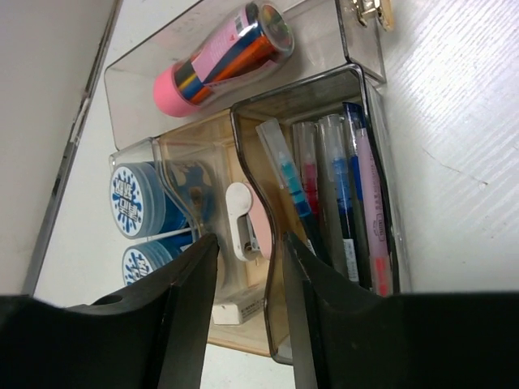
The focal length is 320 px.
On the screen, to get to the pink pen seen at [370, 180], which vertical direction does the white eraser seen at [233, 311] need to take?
up

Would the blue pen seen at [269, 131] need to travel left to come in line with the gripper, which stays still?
yes

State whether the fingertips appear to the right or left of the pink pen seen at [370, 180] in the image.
left

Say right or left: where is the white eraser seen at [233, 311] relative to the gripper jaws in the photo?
left

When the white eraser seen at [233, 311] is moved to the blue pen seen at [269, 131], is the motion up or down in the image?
up

